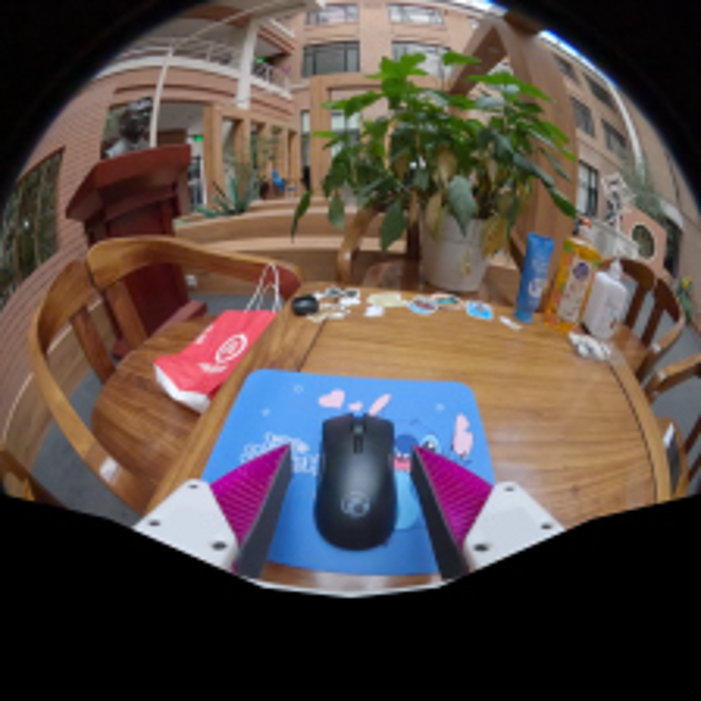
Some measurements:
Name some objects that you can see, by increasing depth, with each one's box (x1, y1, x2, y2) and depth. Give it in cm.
- black computer mouse: [313, 413, 397, 551], 16.2 cm
- blue mouse pad: [203, 369, 494, 576], 27.1 cm
- blue tube: [516, 232, 554, 322], 34.7 cm
- orange bottle: [541, 235, 601, 332], 35.2 cm
- small black object: [291, 294, 319, 316], 41.7 cm
- wooden chair: [88, 235, 300, 488], 42.2 cm
- sticker: [466, 300, 494, 319], 44.6 cm
- sticker: [407, 297, 438, 316], 45.8 cm
- sticker: [432, 294, 463, 310], 47.2 cm
- sticker: [369, 291, 407, 307], 47.6 cm
- red paper bag: [153, 310, 275, 413], 48.7 cm

